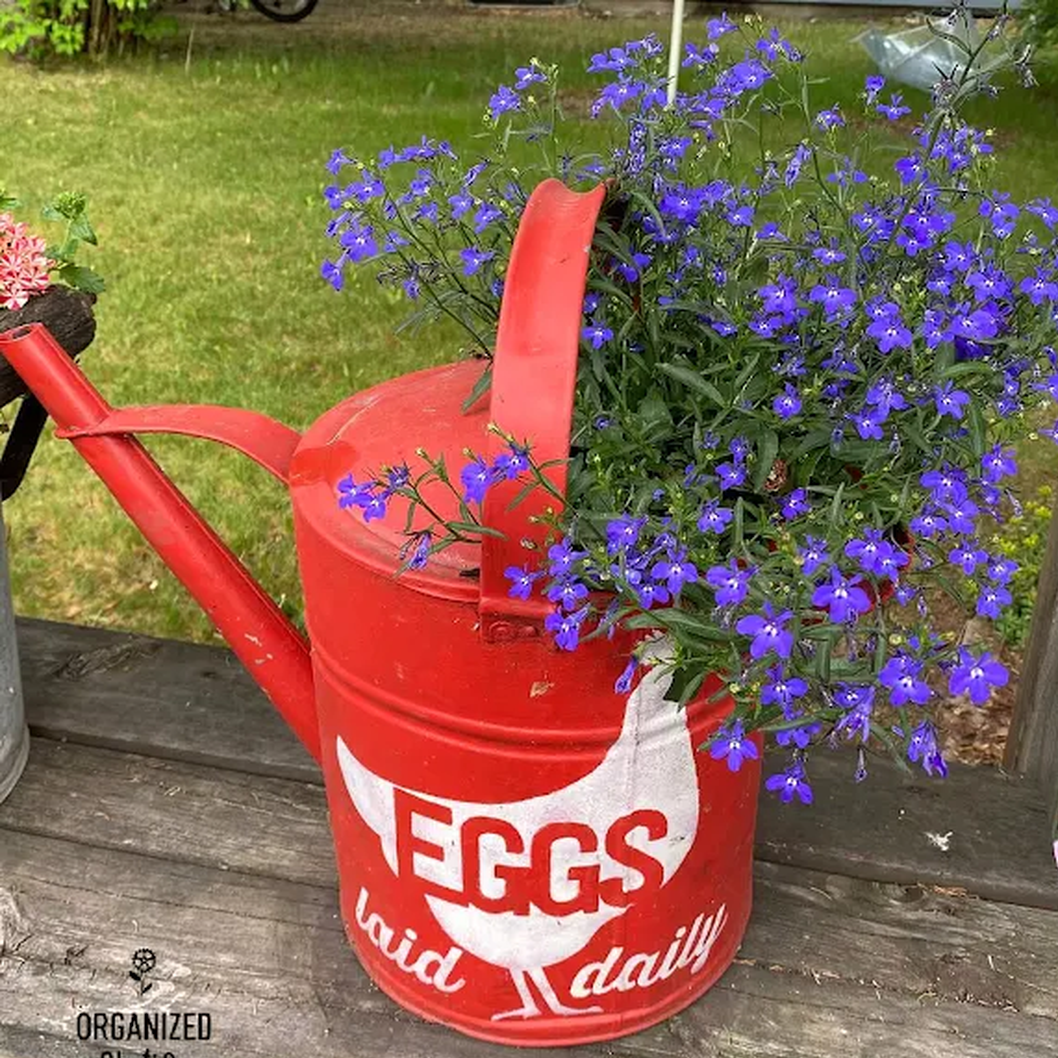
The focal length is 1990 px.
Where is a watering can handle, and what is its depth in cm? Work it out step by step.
Pixel: (534, 393)
Edge pixels: (501, 642), (560, 182)
Apparent size = sqrt((560 - 501)**2 + (642 - 182)**2) = 464 px
Physical size ~ 21.8 cm
Depth = focal length * physical size / apparent size = 1990 * 21.8 / 464 = 93.5 cm
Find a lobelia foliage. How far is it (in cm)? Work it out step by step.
Pixel: (760, 373)
Edge pixels: (516, 76), (1005, 677)
Apparent size = sqrt((1005 - 516)**2 + (677 - 76)**2) = 775 px
Physical size ~ 39.3 cm
Depth = focal length * physical size / apparent size = 1990 * 39.3 / 775 = 100.9 cm
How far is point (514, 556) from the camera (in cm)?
96.8
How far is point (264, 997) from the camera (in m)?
1.18
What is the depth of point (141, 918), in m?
1.24
